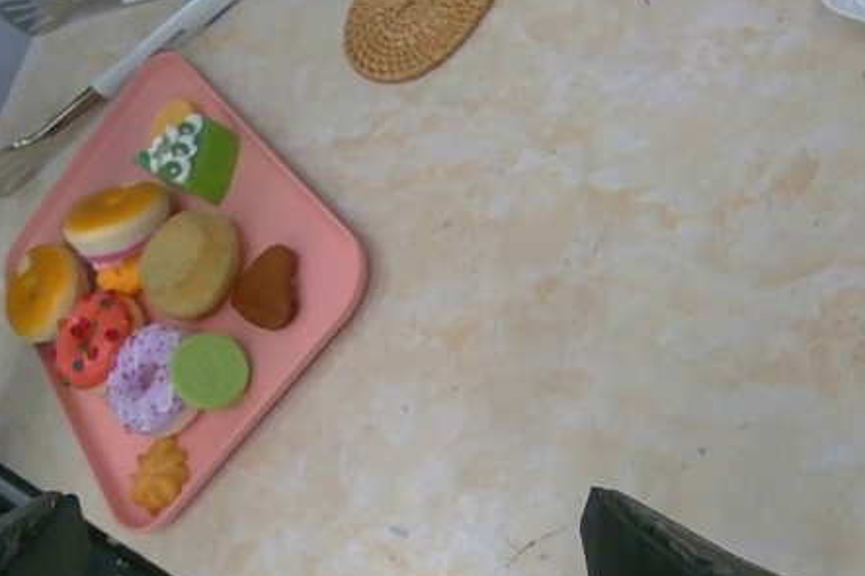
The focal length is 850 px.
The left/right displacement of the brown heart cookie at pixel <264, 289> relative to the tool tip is 46 mm left.
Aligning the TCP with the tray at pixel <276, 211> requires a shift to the left.
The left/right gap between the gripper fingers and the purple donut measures 112 mm left.
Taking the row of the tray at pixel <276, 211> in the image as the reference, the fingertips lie below it.
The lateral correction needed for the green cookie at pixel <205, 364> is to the left.
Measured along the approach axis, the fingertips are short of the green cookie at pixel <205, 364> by 237 mm.
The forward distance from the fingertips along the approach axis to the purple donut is 221 mm.
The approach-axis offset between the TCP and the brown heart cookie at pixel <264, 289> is 273 mm.
